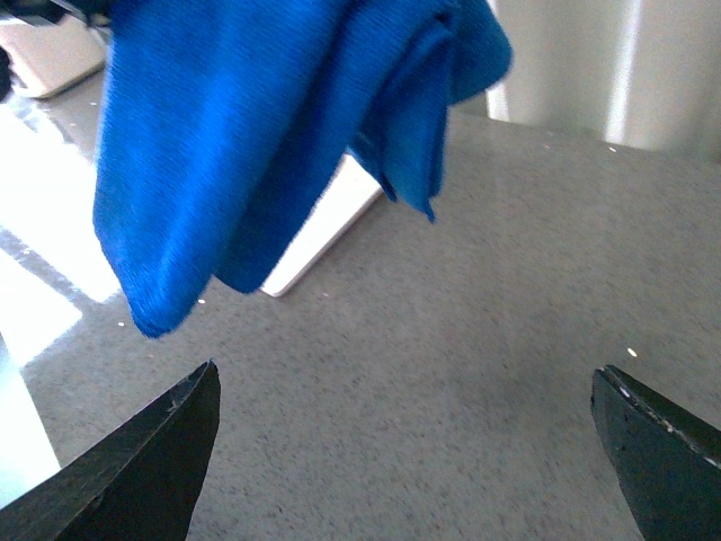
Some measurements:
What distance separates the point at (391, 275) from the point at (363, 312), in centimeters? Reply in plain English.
The straight-line distance between the point at (391, 275) and the point at (363, 312) is 5.9 cm.
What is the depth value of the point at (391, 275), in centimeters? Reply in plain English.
The distance between the lens and the point at (391, 275) is 51.3 cm.
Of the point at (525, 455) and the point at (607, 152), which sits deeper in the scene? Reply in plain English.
In terms of distance to the camera, between the point at (525, 455) and the point at (607, 152) the larger belongs to the point at (607, 152).
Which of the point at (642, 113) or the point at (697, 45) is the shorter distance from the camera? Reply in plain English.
Checking the point at (642, 113) against the point at (697, 45), the one with less depth is the point at (697, 45).
